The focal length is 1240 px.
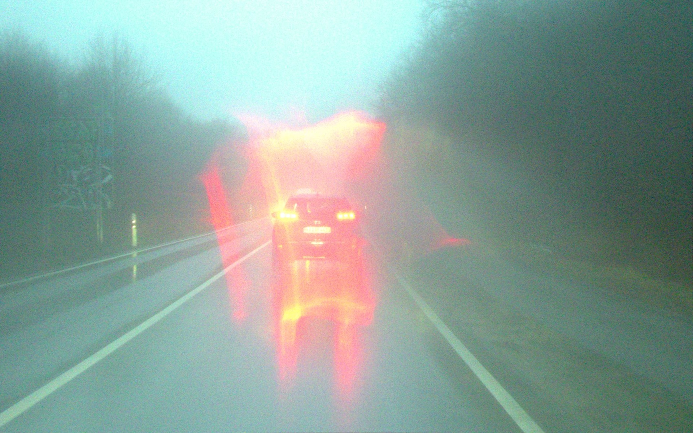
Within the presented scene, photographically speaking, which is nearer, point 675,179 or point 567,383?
point 567,383

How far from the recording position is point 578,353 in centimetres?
1229

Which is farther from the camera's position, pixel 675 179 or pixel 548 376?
pixel 675 179

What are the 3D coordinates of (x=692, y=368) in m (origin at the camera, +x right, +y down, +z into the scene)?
(3.09, 1.38, 10.98)

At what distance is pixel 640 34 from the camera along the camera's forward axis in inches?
1426

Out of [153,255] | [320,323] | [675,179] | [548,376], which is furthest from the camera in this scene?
[153,255]

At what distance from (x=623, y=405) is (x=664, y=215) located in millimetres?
28427

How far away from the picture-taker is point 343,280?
2287 centimetres

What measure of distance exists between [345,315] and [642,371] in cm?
1263

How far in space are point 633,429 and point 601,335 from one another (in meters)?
5.16

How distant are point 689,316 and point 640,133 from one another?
21.6m

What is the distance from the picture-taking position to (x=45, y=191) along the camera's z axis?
40908 millimetres

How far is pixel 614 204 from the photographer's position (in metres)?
39.8

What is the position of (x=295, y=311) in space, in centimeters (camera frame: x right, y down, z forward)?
(-90, 182, 2290)

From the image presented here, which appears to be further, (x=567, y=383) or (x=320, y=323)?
(x=320, y=323)

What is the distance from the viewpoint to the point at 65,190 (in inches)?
1613

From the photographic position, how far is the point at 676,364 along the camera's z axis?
1106cm

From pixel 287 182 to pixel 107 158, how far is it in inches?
770

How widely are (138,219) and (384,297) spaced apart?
17.5 meters

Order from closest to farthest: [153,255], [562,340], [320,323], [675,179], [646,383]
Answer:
[646,383] → [562,340] → [320,323] → [675,179] → [153,255]

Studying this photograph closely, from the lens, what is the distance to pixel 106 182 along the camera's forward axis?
41.0 m

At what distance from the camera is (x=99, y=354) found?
11.4m

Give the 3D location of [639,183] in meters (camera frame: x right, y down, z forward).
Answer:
(9.29, -0.90, 38.85)
